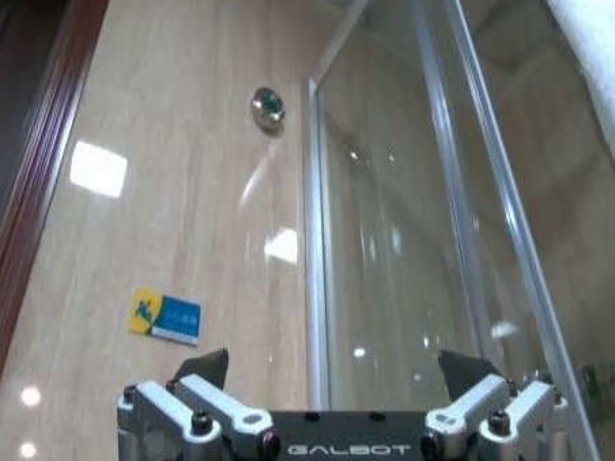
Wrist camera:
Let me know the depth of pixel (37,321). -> 26.2 inches
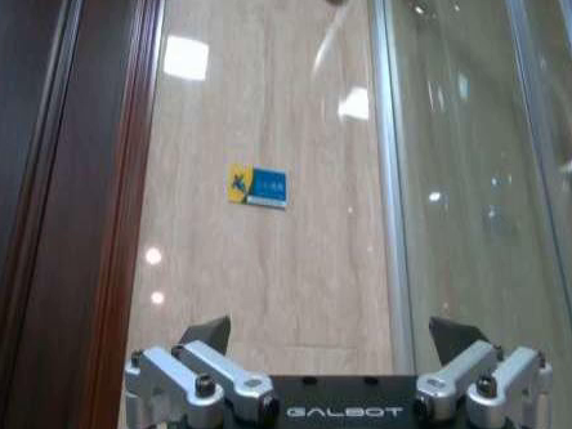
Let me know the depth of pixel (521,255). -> 22.4 inches
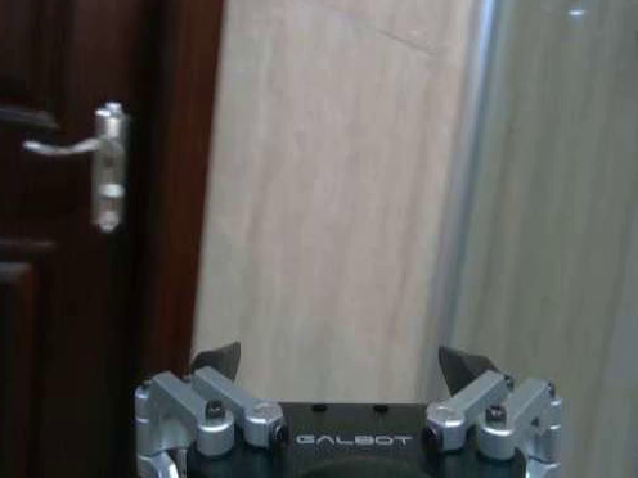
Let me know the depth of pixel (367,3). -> 26.4 inches
